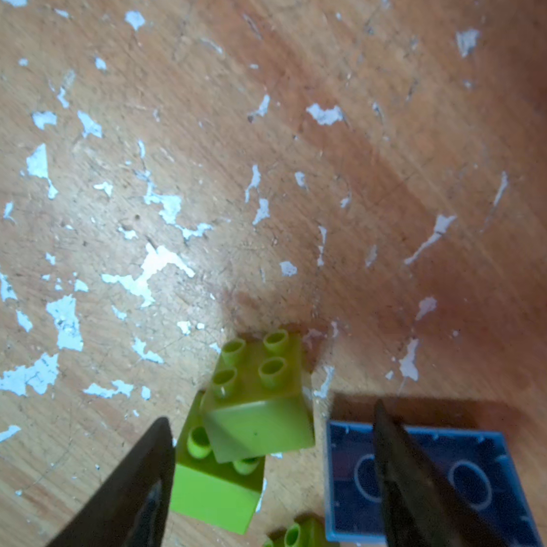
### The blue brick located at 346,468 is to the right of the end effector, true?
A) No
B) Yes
B) Yes

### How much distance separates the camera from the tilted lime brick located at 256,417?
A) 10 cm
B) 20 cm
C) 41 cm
A) 10 cm

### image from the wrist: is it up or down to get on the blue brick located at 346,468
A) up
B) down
B) down

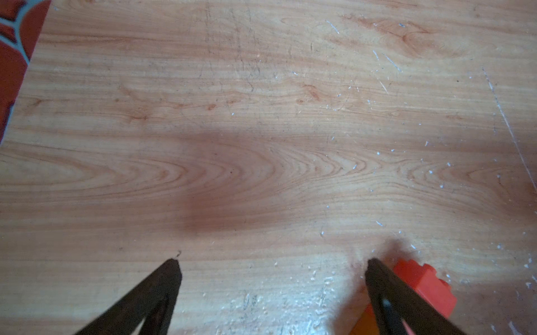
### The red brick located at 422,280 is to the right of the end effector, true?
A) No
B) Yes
B) Yes

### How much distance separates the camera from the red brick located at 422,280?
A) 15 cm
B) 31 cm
A) 15 cm

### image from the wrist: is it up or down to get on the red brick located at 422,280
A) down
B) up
A) down

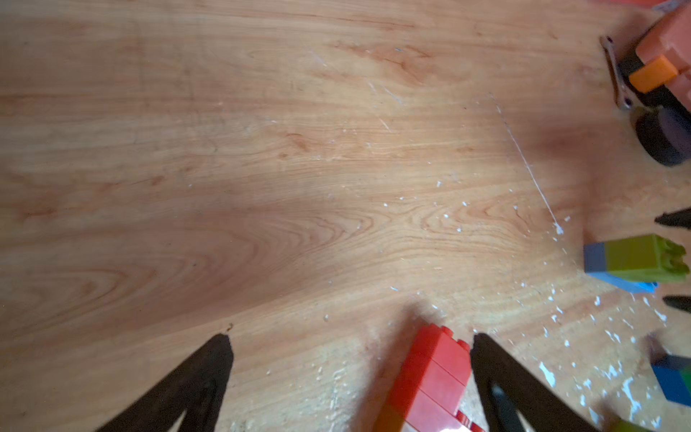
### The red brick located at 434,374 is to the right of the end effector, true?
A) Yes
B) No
A) Yes

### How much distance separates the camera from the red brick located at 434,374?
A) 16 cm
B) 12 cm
A) 16 cm

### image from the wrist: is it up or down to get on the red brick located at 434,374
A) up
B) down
B) down

